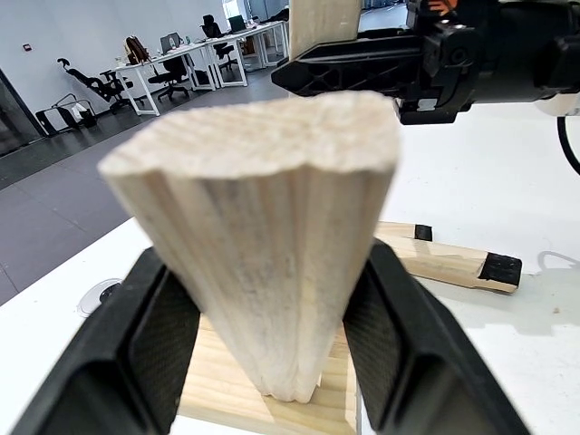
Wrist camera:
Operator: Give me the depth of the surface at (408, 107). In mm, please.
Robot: ~147 mm
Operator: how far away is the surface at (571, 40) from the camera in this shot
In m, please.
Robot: ~0.120 m
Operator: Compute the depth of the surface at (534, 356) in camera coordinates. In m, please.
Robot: ~0.196 m
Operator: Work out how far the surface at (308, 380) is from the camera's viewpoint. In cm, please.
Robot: ~12.1 cm
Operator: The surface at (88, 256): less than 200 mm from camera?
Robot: no
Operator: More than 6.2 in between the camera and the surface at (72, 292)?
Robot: yes
